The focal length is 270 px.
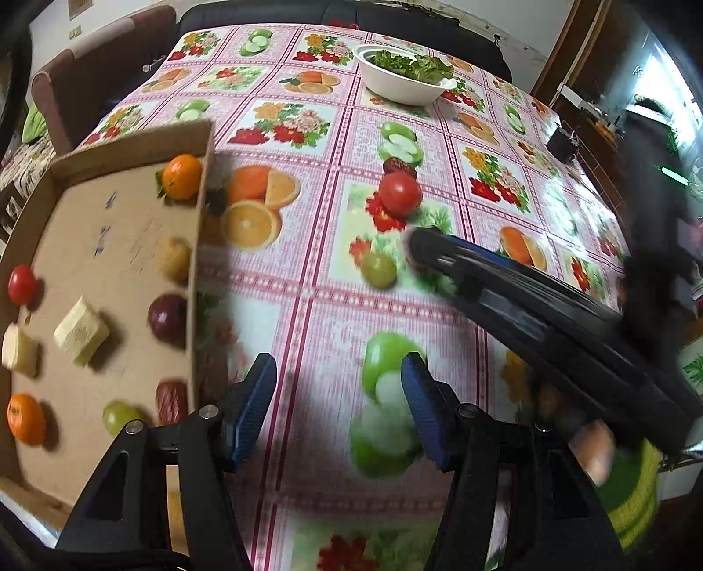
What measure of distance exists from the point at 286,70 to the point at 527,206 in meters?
0.383

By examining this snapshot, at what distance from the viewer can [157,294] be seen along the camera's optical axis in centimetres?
14.1

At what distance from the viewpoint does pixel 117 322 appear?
0.126 m

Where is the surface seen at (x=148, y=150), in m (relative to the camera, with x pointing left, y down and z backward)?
(0.172, -0.125, -0.177)

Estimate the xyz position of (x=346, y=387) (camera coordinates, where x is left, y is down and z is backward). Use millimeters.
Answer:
(-4, 55, -143)

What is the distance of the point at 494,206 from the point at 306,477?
27.8 cm

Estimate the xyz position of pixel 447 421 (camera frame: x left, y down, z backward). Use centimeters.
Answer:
(-3.5, 4.2, -7.4)

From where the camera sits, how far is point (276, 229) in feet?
0.595

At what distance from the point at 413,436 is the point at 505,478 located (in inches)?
3.16

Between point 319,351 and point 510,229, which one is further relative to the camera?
point 510,229

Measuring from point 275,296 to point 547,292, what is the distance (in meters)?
0.141

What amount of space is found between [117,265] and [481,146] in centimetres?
40.5

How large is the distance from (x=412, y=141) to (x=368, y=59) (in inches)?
6.06

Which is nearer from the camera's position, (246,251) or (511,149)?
(246,251)

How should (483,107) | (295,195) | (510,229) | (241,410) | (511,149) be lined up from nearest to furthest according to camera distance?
(241,410) < (295,195) < (510,229) < (511,149) < (483,107)

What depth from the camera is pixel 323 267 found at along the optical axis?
17.5cm

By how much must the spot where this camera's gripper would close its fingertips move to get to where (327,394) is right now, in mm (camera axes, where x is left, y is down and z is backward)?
(5, 23, -9)

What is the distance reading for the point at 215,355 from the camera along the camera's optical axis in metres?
0.138

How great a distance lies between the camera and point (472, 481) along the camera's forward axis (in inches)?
1.86

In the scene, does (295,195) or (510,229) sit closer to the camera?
(295,195)

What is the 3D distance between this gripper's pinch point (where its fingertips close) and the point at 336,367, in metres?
0.019

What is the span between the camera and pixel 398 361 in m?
0.153

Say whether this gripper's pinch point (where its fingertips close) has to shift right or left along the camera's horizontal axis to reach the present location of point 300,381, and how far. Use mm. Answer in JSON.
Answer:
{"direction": "left", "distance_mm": 20}

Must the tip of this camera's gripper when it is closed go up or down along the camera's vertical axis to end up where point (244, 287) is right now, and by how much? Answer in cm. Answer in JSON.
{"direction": "up", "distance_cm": 3.5}

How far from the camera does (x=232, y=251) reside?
16.9cm

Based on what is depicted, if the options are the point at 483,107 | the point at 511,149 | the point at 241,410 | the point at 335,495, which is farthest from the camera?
the point at 483,107

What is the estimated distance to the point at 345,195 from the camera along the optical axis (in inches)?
8.09
